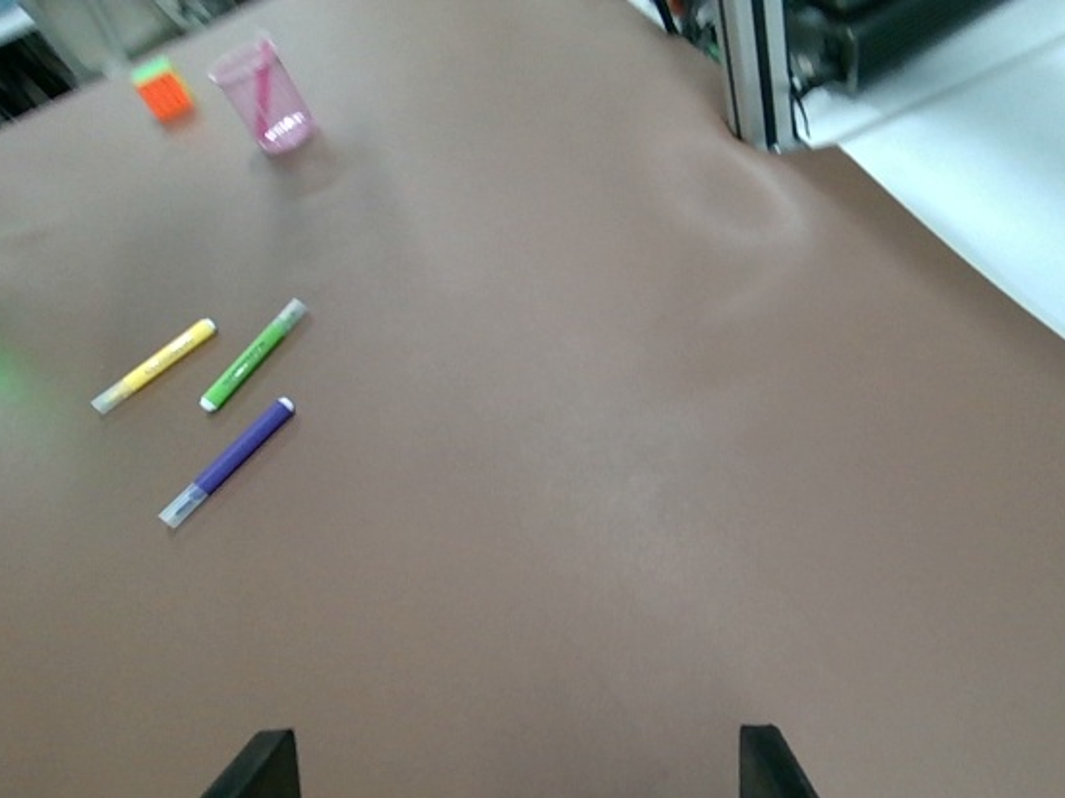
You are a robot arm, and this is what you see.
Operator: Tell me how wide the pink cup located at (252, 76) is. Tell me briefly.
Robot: About 78 mm across.
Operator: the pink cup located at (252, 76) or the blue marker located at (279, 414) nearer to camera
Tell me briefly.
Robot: Should be the blue marker.
